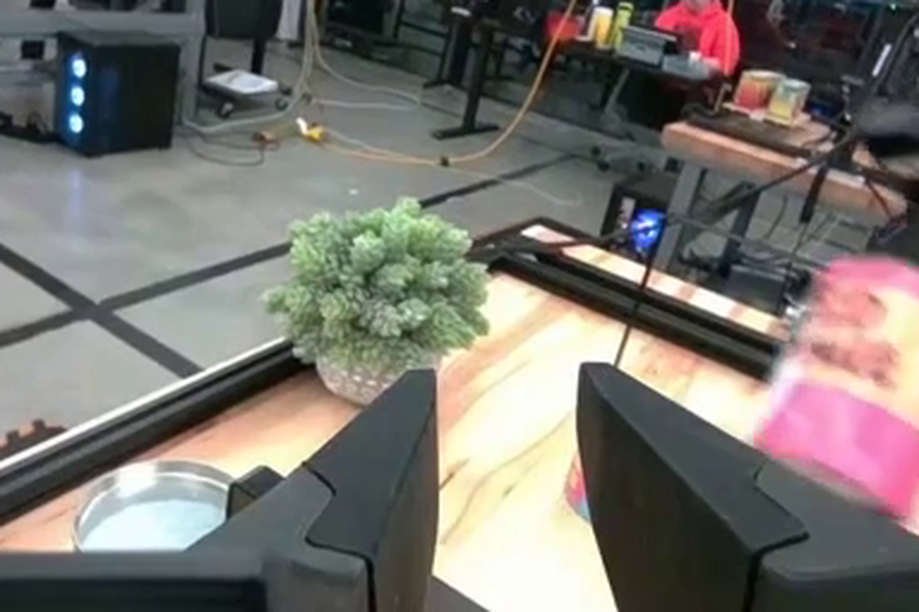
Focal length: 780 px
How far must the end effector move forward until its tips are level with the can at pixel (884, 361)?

16.0 cm.

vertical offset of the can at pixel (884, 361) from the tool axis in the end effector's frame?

7.5 cm down.

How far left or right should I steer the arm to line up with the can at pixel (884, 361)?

15.5 cm right.

